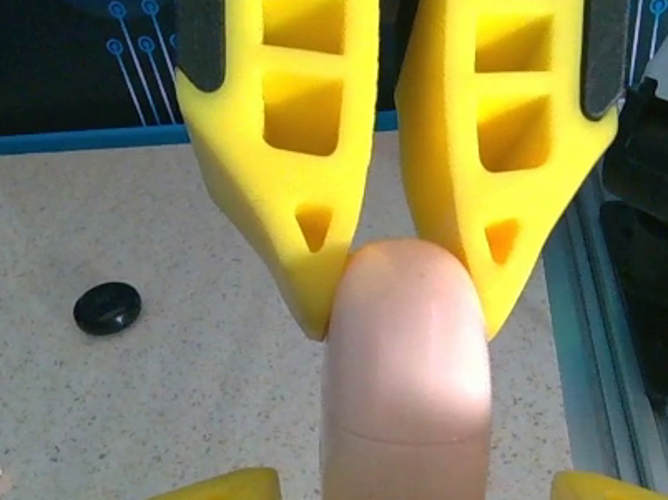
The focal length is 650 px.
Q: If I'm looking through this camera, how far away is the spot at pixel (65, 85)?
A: about 78.0 cm
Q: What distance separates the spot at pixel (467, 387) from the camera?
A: about 7.2 cm
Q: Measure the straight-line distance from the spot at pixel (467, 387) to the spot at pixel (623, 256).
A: about 42.6 cm
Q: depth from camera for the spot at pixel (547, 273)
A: about 48.2 cm
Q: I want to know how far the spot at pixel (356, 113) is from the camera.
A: about 8.4 cm
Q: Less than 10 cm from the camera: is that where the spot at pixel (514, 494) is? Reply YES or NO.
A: NO
